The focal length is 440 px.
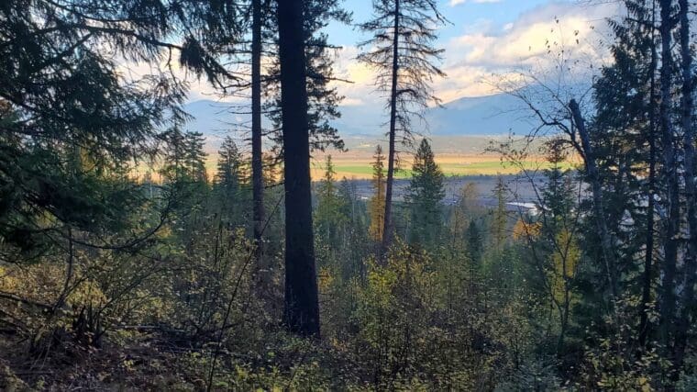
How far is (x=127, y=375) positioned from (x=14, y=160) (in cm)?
190

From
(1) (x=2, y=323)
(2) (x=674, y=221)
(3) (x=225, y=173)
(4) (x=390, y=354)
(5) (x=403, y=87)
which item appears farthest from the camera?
(3) (x=225, y=173)

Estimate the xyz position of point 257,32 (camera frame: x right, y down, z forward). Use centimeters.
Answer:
(-204, -365, 973)

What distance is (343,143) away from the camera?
47.4 feet

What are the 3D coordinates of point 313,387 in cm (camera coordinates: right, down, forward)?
(-31, 170, 385)

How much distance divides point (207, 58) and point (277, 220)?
30.7ft

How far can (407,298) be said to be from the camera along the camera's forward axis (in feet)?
30.4

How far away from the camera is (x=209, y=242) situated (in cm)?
653

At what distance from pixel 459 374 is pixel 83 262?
4.81 meters

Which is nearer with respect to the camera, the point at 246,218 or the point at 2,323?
the point at 2,323

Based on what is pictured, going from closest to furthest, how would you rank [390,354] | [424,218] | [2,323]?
[2,323] < [390,354] < [424,218]

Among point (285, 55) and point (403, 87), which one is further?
point (403, 87)

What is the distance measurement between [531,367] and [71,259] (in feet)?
13.7

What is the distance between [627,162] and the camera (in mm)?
9250

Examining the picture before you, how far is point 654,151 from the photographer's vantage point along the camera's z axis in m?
9.01

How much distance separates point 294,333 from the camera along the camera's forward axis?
234 inches

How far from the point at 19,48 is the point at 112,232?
1.69m

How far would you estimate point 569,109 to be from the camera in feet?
18.6

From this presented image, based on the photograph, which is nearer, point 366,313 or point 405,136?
point 366,313

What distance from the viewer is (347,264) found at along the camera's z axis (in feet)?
82.5

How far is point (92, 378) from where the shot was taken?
339 centimetres

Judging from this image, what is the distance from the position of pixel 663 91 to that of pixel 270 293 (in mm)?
7594

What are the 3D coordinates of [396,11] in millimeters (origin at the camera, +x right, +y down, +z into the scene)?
(1503, -5753, 13586)
